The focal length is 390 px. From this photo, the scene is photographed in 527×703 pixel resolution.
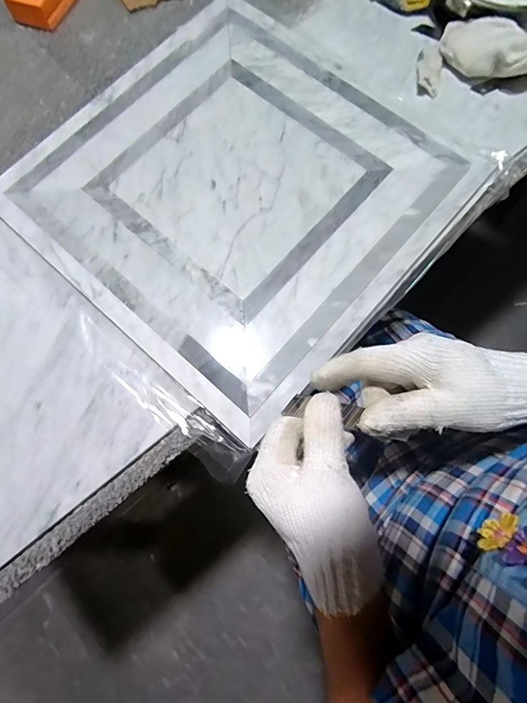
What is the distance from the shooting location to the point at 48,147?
1.399 feet

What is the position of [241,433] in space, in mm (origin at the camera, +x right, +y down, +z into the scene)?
(-20, 73, 347)

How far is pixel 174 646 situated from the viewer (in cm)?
102.9

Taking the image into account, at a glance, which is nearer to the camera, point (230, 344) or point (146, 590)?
point (230, 344)

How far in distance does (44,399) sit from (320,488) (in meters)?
0.277

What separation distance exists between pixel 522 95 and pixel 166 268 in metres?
0.464

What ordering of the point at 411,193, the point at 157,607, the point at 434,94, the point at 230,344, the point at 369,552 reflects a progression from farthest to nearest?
the point at 157,607, the point at 434,94, the point at 411,193, the point at 230,344, the point at 369,552

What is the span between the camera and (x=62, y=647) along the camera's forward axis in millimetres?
1040

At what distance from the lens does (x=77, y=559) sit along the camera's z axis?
106.3 centimetres

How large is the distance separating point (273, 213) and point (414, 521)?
318 millimetres

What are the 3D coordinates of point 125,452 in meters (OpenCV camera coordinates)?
(-0.128, 0.093, 0.355)

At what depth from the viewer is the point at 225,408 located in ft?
1.155

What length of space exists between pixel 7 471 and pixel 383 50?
63.1cm

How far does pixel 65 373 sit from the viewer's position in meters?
0.373

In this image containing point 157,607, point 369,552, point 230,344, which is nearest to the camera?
point 369,552

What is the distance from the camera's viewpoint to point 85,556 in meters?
1.064

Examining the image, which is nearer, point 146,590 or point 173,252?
point 173,252

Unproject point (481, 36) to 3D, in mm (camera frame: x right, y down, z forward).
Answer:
(244, -353, 430)

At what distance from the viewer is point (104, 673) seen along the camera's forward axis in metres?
1.018

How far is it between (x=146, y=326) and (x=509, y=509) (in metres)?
0.320

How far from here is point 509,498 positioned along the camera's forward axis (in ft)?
0.823

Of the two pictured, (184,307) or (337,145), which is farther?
(337,145)

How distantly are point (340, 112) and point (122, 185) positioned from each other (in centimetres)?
25.9
